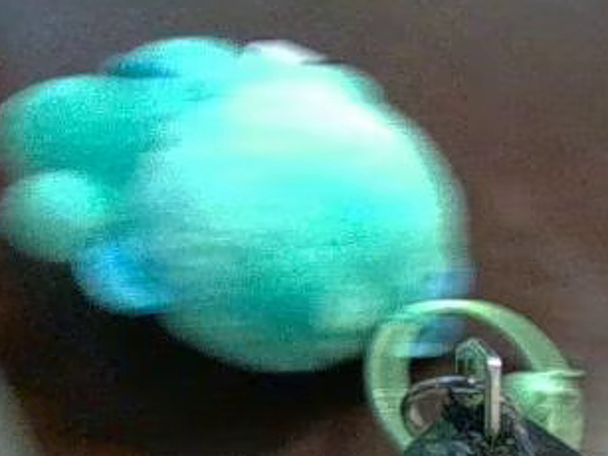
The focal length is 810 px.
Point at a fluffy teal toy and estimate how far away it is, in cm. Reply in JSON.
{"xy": [234, 193], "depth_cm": 14.6}
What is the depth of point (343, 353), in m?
0.162
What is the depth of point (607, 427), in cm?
17.6
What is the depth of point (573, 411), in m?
0.175
